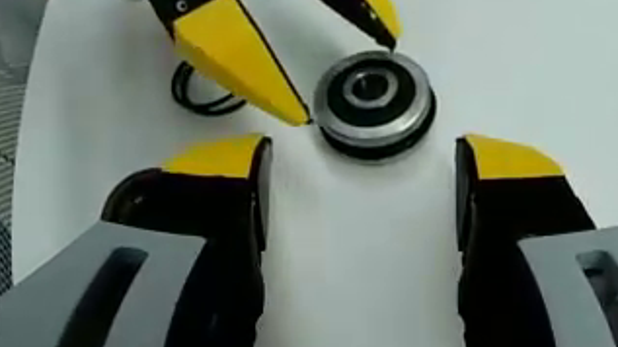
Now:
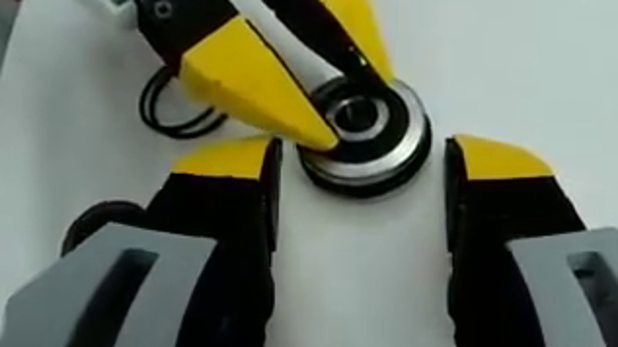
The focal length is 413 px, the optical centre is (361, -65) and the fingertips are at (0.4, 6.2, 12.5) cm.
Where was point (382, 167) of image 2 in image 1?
[389, 131]
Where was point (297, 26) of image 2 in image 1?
out of view
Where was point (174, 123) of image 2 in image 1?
[204, 102]
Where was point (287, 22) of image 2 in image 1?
out of view
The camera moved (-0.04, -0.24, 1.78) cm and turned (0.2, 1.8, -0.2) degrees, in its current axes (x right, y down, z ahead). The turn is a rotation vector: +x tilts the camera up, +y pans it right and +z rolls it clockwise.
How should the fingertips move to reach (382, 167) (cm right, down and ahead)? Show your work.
In image 1: (389, 131)
Lens distortion: too large to triangulate
Estimated depth ≈ 10.4 cm
Right of the camera ≈ 0.6 cm
Down from the camera ≈ 6.6 cm
Offset = (right, down, depth) - fingertips = (0.6, 6.6, 10.4) - (0.4, 6.2, 12.5) = (0.2, 0.4, -2.1) cm
Would the fingertips close on that exact spot? yes
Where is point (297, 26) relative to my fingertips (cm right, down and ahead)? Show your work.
In image 1: out of view, so can't triangulate
Estimated depth ≈ 13.2 cm
Right of the camera = (x - centre x) × depth / focal length = (297 - 361) × 13.2 / 413 = -2.0 cm
Down from the camera = (y - centre y) × depth / focal length = (26 - (-65)) × 13.2 / 413 = 2.9 cm
Offset = (right, down, depth) - fingertips = (-2.0, 2.9, 13.2) - (0.4, 6.2, 12.5) = (-2.4, -3.3, 0.7) cm
Would the fingertips close on that exact spot? no
